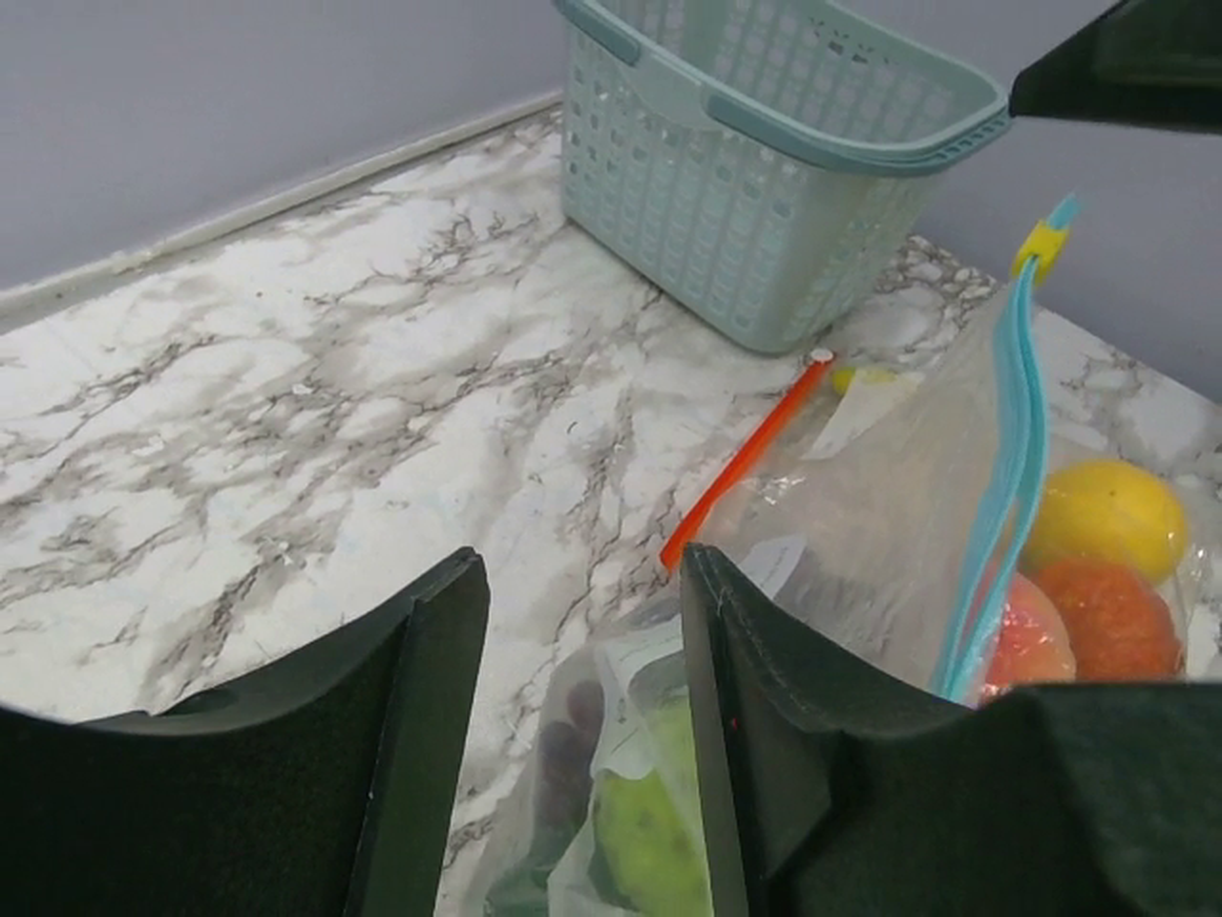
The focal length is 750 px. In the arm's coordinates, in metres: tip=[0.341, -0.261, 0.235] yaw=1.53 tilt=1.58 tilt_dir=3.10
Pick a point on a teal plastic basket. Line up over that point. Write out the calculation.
Teal plastic basket: at (757, 144)
Spot straight below the gripper: (519, 850)
Error right in the picture ≈ 0.100 m
Error up in the picture ≈ 0.325 m
Picture right, in the arm's axes = (cos(yaw), sin(yaw)) = (cos(1.53), sin(1.53)) = (0.041, 0.999)
Picture up, in the arm's axes = (-sin(yaw), cos(yaw)) = (-0.999, 0.041)
Move = error right × picture right + error up × picture up = 0.100 × (0.041, 0.999) + 0.325 × (-0.999, 0.041) = (-0.321, 0.113) m
New position = tip + move = (0.341, -0.261) + (-0.321, 0.113) = (0.020, -0.148) m
Length of the move = √((-0.321)² + 0.113²) = 0.340 m
Lined up before the move (within 0.02 m)? 0.340 ≥ 0.02, so no
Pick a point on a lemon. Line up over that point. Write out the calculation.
Lemon: at (1104, 511)
Spot straight below the gripper: (519, 850)
Error right in the picture ≈ 0.294 m
Error up in the picture ≈ 0.153 m
Picture right, in the arm's axes = (cos(yaw), sin(yaw)) = (cos(1.53), sin(1.53)) = (0.041, 0.999)
Picture up, in the arm's axes = (-sin(yaw), cos(yaw)) = (-0.999, 0.041)
Move = error right × picture right + error up × picture up = 0.294 × (0.041, 0.999) + 0.153 × (-0.999, 0.041) = (-0.141, 0.300) m
New position = tip + move = (0.341, -0.261) + (-0.141, 0.300) = (0.200, 0.039) m
Length of the move = √((-0.141)² + 0.300²) = 0.331 m
Lined up before the move (within 0.02 m)? 0.331 ≥ 0.02, so no
